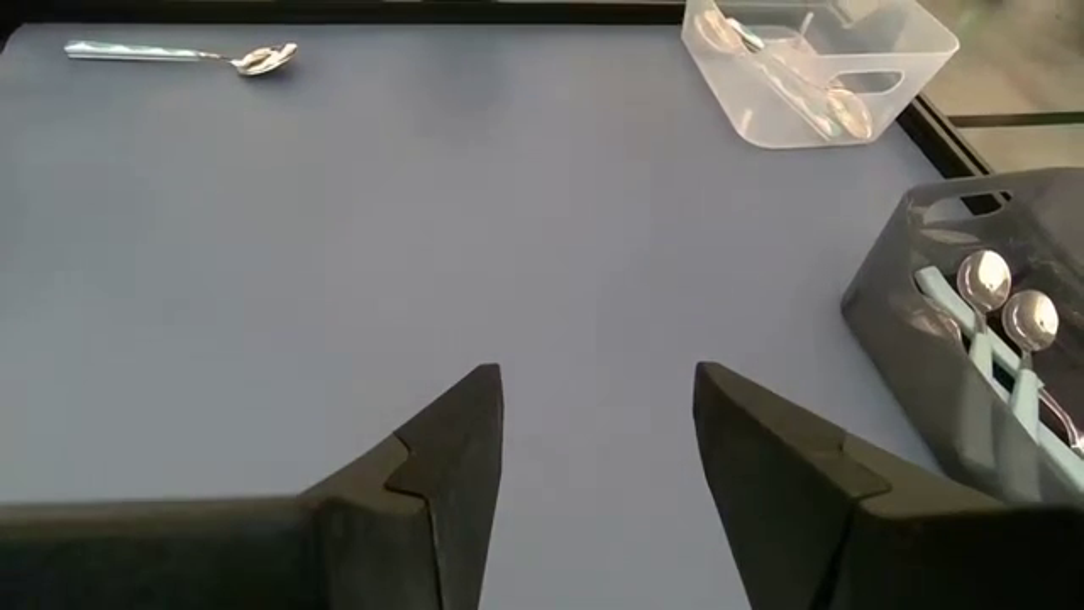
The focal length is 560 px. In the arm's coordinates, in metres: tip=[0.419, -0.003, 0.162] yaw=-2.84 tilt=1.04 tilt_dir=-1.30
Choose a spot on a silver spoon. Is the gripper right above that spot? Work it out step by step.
Silver spoon: at (984, 278)
Spot straight below the gripper: (541, 593)
Offset right in the picture ≈ 0.268 m
Offset up in the picture ≈ 0.170 m
Picture right, in the arm's axes = (cos(yaw), sin(yaw)) = (cos(-2.84), sin(-2.84)) = (-0.955, -0.297)
Picture up, in the arm's axes = (-sin(yaw), cos(yaw)) = (0.297, -0.955)
Move = offset right × picture right + offset up × picture up = 0.268 × (-0.955, -0.297) + 0.170 × (0.297, -0.955) = (-0.205, -0.242) m
New position = tip + move = (0.419, -0.003) + (-0.205, -0.242) = (0.214, -0.245) m
Distance to move = √((-0.205)² + (-0.242)²) = 0.317 m
Lined up (within 0.02 m)? 0.317 ≥ 0.02, so no
